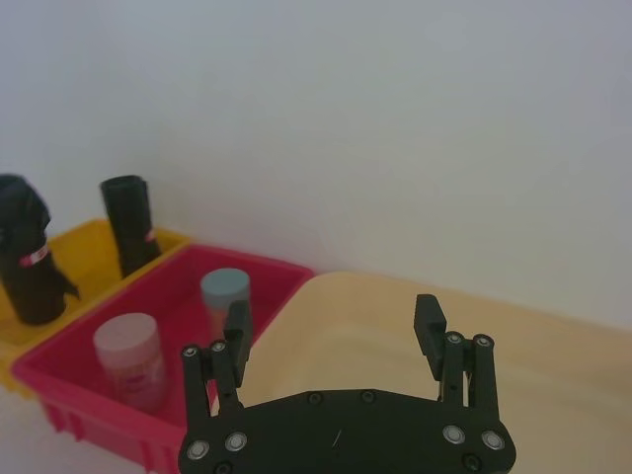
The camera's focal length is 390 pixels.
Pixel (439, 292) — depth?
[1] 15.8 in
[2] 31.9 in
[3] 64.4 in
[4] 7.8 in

1

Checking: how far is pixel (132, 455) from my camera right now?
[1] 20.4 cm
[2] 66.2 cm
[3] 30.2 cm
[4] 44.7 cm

3

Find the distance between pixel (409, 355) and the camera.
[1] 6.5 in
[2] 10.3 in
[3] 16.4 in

3

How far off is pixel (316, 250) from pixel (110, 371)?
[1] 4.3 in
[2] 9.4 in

2

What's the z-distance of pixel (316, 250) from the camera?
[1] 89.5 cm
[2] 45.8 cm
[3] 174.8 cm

2

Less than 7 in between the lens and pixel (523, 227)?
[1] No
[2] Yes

1

